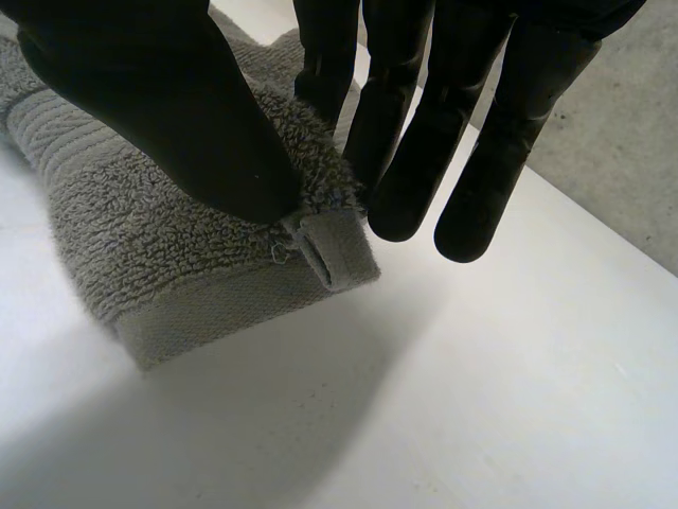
1. What's the z-distance of the spot at <516, 235> from the camera?
17.0 in
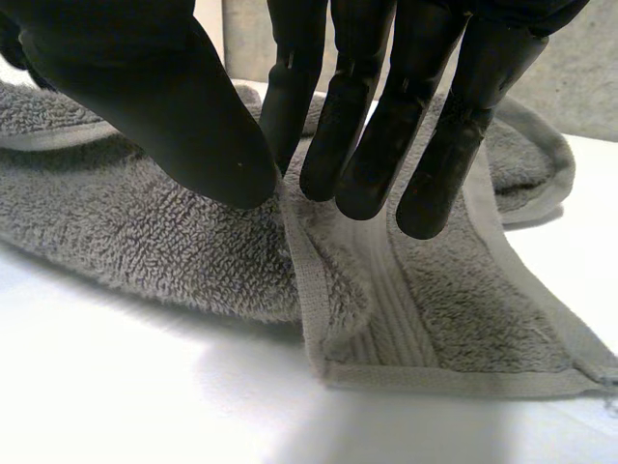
2. What's the z-distance of the spot at <593, 170> from the camera?
16.5 in
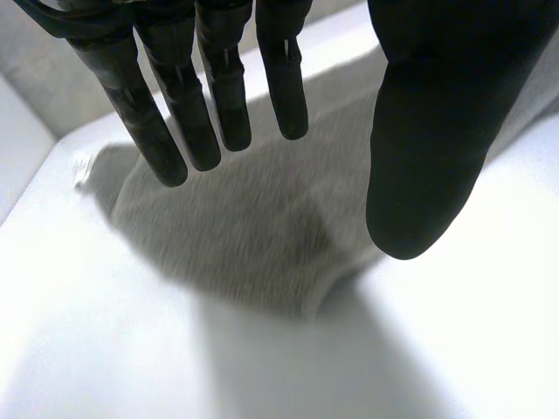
3. What's the z-distance of the spot at <19, 175> from the camera?
21.7 in
